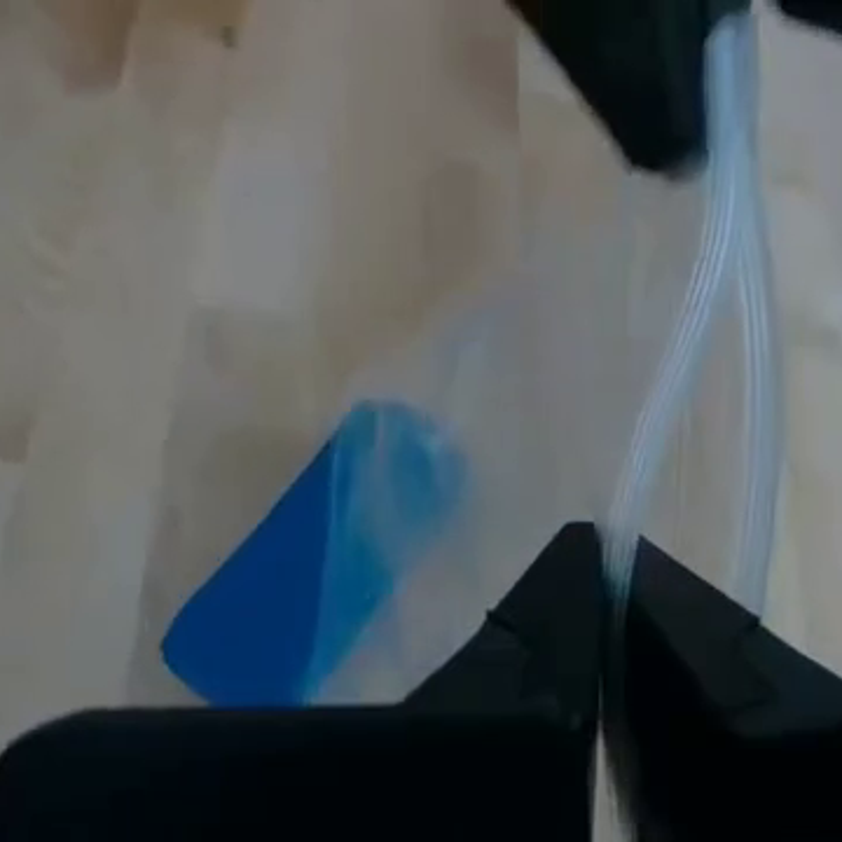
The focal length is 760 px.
For a straight-on approach to the bandage at [314, 583], shift the end effector 8 centimeters to the left and 8 centimeters down.
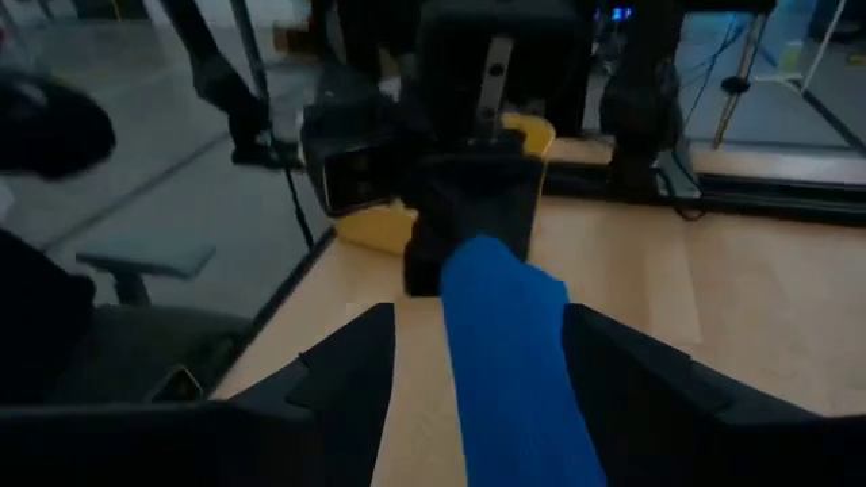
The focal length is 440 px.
For a straight-on approach to the bandage at [514, 359], shift the end effector 2 centimeters to the right and 3 centimeters down.
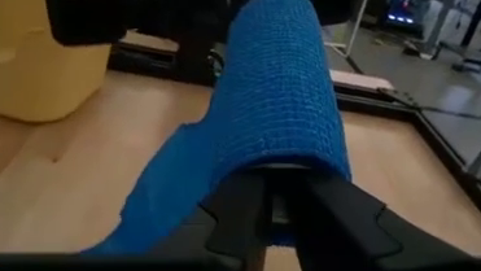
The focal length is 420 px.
For a straight-on approach to the roll at [278, 69], shift the end effector 0 centimeters to the right and 2 centimeters up.
